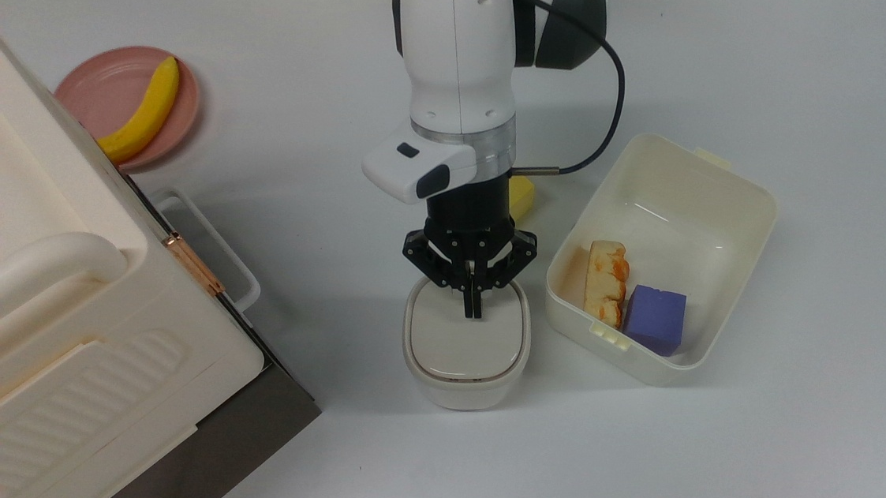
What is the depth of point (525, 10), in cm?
57.8
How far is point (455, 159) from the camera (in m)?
0.554
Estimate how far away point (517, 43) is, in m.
0.595
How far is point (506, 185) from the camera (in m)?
0.617
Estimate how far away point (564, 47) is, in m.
0.598
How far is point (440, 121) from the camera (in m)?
0.548
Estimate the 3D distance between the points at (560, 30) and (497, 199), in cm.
15.1
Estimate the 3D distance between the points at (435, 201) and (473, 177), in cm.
5.2
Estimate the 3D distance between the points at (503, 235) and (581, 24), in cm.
19.8
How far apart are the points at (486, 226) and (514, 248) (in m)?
0.058
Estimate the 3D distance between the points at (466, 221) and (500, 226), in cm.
4.5
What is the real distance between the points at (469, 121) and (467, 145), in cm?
1.9
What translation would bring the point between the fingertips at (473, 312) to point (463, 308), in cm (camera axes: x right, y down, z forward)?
-1.0, -0.4, -1.2
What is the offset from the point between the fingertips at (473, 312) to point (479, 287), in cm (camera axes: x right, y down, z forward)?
0.7, -2.8, -3.6
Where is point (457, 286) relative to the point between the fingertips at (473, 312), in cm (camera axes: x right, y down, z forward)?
-1.4, -2.9, -3.7
